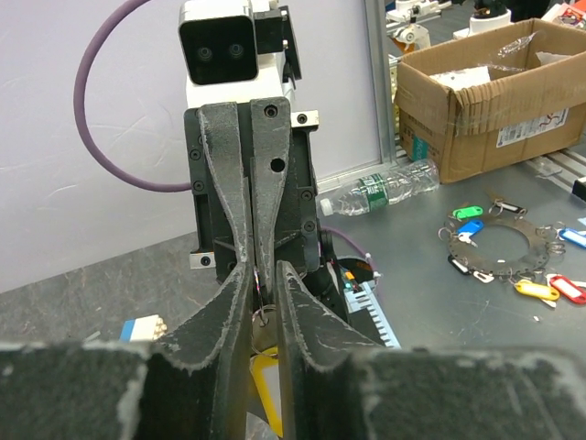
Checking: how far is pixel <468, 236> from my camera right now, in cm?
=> Pixel <468, 236> sits about 64.0 cm away.
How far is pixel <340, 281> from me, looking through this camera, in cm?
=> Depth: 58.8 cm.
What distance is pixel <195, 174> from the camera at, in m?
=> It's 0.224 m away.
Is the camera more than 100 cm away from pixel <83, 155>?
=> nope
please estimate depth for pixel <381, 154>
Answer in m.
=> Around 0.874 m.
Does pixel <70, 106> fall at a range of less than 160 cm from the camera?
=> yep
